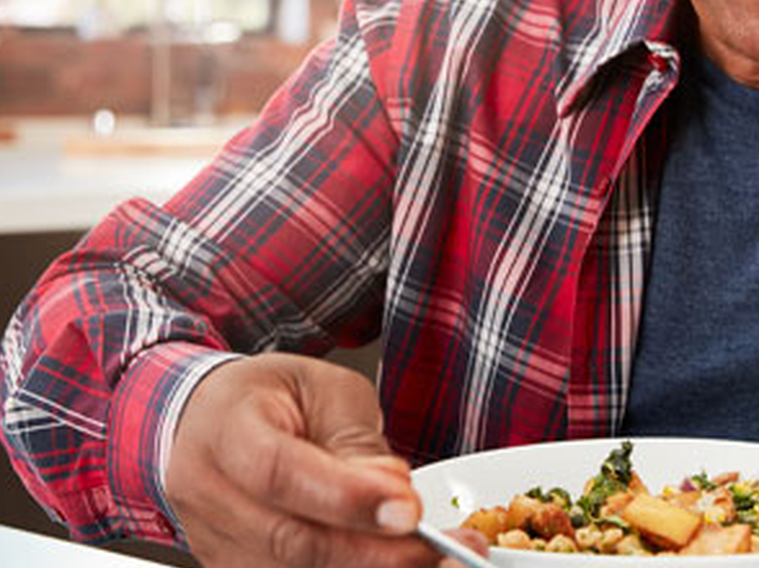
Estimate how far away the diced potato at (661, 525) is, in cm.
97.9
